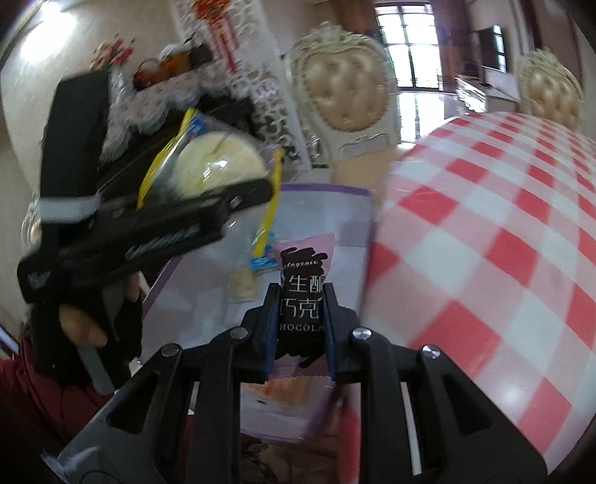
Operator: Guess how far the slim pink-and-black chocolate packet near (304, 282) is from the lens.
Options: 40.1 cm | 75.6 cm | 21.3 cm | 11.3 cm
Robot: 11.3 cm
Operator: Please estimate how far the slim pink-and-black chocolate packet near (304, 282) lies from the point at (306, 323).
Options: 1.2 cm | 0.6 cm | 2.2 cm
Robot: 2.2 cm
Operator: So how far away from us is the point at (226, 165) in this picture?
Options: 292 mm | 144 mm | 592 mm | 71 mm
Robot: 144 mm
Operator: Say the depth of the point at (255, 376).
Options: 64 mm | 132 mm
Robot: 64 mm
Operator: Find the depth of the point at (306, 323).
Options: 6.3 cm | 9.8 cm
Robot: 9.8 cm
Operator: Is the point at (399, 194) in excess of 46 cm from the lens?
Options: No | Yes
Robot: No
